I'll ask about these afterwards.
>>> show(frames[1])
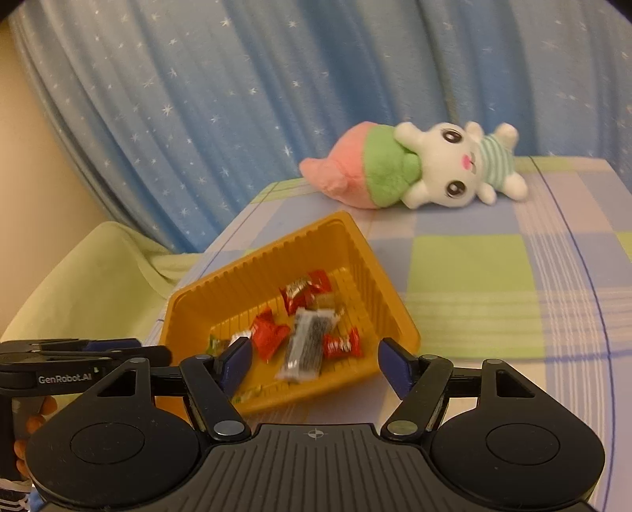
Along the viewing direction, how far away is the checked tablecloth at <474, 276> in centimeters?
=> 29.9
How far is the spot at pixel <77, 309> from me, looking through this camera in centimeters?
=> 92.9
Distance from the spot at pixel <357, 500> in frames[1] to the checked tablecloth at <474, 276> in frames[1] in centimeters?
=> 31.4
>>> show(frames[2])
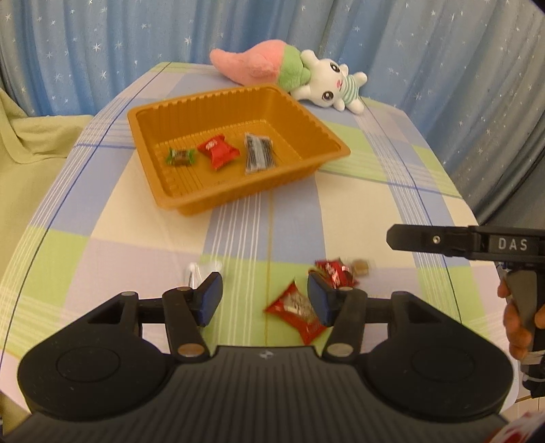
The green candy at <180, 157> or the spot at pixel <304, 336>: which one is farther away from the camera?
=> green candy at <180, 157>
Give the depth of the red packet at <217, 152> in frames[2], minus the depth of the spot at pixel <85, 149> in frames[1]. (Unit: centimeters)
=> -57.6
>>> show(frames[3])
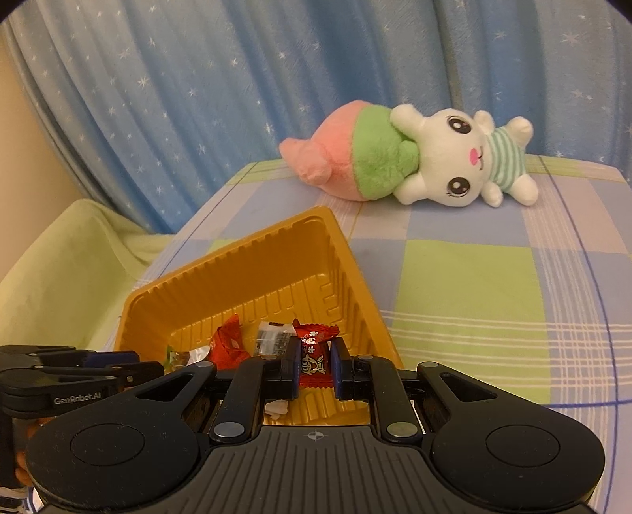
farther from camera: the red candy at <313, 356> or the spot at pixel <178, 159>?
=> spot at pixel <178, 159>
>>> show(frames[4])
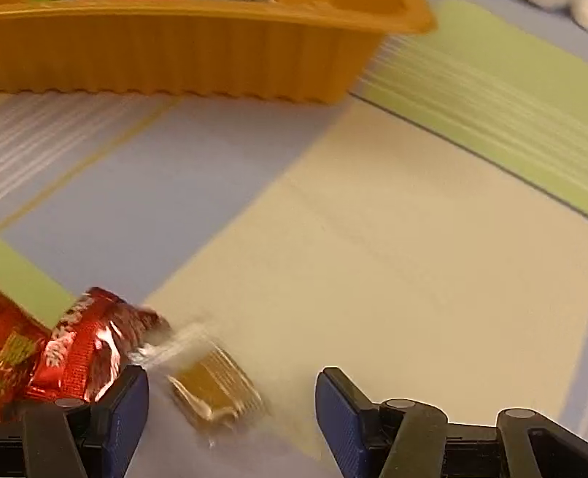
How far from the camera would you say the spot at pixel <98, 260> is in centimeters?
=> 19.8
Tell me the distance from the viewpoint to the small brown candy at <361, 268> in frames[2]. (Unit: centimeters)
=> 29.5
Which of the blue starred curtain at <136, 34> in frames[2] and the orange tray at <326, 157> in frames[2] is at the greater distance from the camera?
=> blue starred curtain
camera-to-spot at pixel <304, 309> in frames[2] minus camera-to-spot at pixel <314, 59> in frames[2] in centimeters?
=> -26.8
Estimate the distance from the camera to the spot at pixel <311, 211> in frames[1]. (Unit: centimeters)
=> 54.7
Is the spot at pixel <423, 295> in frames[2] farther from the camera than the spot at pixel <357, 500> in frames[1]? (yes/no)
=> Yes.
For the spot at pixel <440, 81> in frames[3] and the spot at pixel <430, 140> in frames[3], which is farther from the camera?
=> spot at pixel <440, 81> in frames[3]
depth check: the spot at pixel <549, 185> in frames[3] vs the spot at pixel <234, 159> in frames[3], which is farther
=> spot at pixel <234, 159> in frames[3]
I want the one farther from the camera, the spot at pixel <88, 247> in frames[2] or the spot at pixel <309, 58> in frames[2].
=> spot at pixel <309, 58> in frames[2]
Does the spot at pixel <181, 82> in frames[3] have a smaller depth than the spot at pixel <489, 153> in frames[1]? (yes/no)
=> No.
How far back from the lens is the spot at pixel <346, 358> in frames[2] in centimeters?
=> 5.7
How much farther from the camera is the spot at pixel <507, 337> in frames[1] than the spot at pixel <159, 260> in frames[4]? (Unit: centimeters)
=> 3.1
